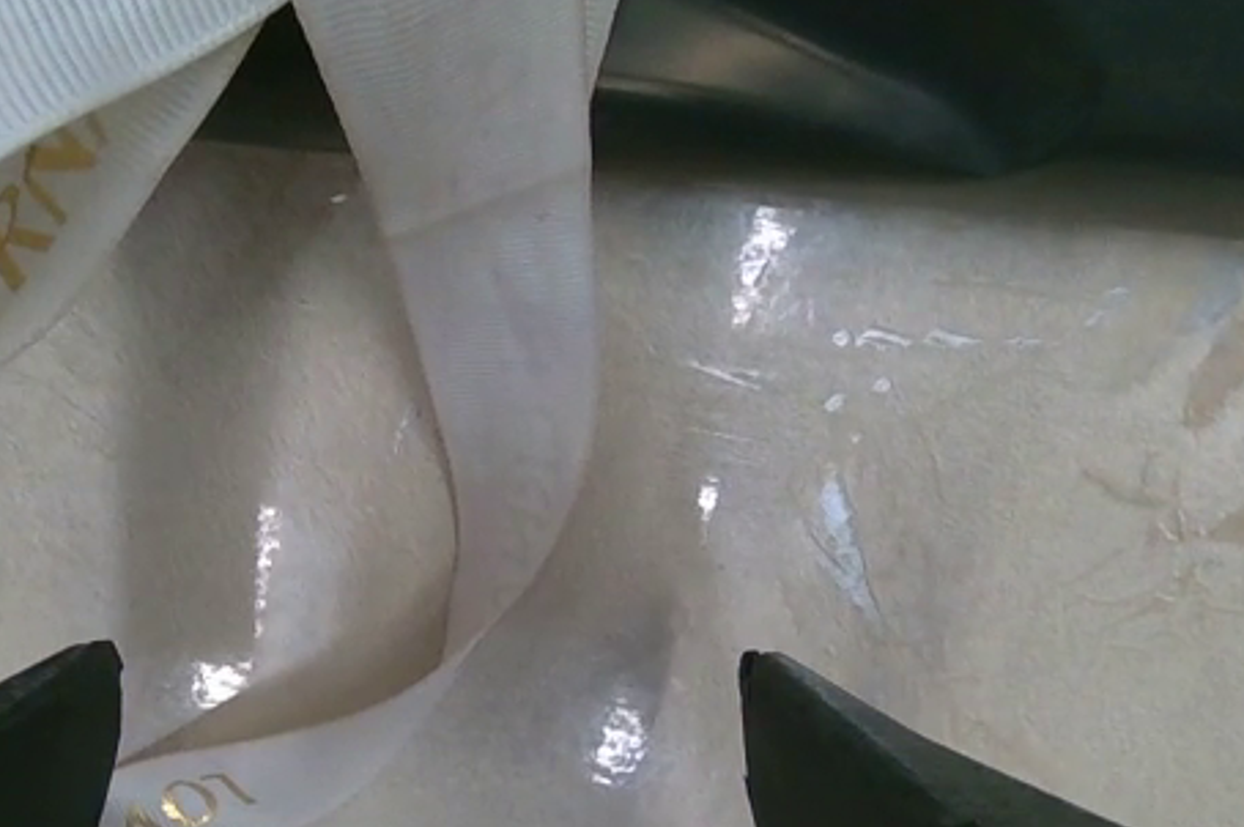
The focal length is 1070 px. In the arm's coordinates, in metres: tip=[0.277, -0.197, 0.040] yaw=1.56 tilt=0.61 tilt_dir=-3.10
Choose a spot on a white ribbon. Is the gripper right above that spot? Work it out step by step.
White ribbon: pixel (34, 9)
Spot straight below the gripper: (439, 608)
Error right in the picture ≈ -0.026 m
Error up in the picture ≈ 0.074 m
Picture right, in the arm's axes = (cos(yaw), sin(yaw)) = (cos(1.56), sin(1.56)) = (0.011, 1.000)
Picture up, in the arm's axes = (-sin(yaw), cos(yaw)) = (-1.000, 0.011)
Move = error right * picture right + error up * picture up = -0.026 * (0.011, 1.000) + 0.074 * (-1.000, 0.011) = (-0.074, -0.025) m
New position = tip + move = (0.277, -0.197) + (-0.074, -0.025) = (0.203, -0.222) m
Length of the move = sqrt((-0.074)^2 + (-0.025)^2) = 0.078 m
Lined up (within 0.02 m)? 0.078 >= 0.02, so no
